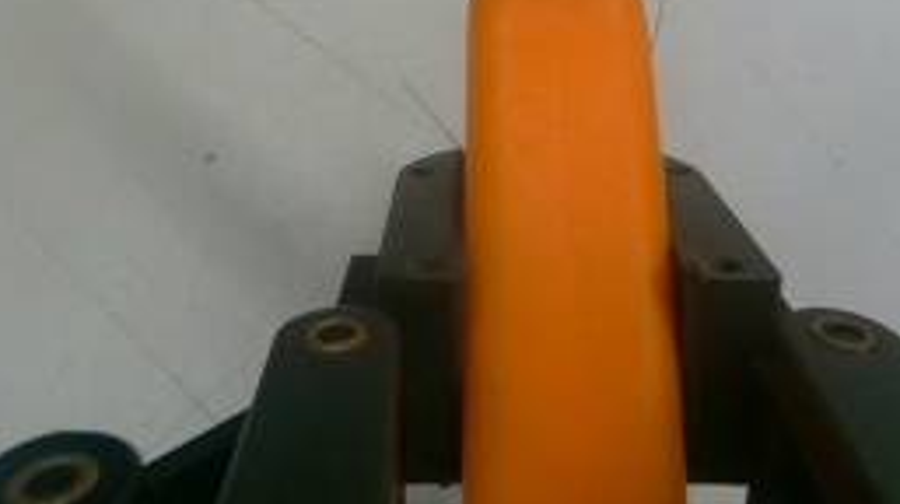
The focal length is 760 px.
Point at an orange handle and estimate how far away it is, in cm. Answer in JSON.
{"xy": [576, 481], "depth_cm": 7.4}
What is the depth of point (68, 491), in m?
0.057
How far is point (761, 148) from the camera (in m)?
0.219
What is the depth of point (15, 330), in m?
0.180
